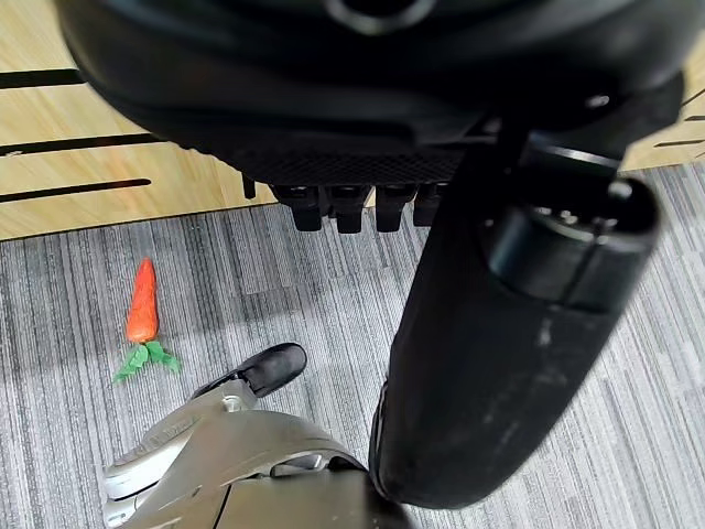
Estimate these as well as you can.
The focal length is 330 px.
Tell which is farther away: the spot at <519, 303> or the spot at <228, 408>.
spot at <228, 408>
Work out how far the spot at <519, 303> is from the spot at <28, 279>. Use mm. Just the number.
803
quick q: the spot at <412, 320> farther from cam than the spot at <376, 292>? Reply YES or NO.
NO
